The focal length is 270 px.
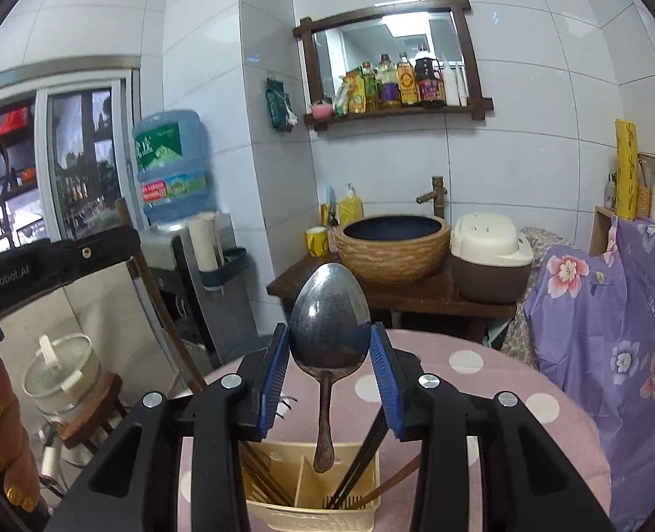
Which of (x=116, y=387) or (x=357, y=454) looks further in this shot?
(x=116, y=387)

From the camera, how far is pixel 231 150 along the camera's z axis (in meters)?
0.835

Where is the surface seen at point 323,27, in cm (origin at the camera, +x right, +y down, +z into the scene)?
(-2.0, -103.1, 83.7)

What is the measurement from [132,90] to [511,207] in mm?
1635

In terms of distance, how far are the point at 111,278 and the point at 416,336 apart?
3.453 feet

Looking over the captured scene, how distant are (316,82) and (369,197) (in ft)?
1.857

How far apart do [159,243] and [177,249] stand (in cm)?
7.7

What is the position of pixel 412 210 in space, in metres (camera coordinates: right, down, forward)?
(0.350, -0.227, 1.065)

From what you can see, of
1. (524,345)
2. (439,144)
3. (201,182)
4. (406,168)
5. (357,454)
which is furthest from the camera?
(406,168)

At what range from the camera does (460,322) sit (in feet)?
2.353

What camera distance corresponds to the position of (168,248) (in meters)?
0.727

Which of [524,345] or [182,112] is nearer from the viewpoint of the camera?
[524,345]

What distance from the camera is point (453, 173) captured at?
93.5cm

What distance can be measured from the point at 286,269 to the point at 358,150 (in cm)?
57.3

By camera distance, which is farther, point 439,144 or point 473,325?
point 439,144

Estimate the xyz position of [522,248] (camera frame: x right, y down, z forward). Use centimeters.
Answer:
(49.7, -4.2, 56.0)

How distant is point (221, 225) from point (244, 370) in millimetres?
926

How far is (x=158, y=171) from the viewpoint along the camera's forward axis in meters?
0.711

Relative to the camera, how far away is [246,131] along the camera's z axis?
782 mm

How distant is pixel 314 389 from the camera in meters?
0.464

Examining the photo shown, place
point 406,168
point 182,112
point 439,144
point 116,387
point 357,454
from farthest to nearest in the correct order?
1. point 406,168
2. point 439,144
3. point 182,112
4. point 116,387
5. point 357,454

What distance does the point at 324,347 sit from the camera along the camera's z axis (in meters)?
0.115

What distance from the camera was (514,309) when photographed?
0.587 meters
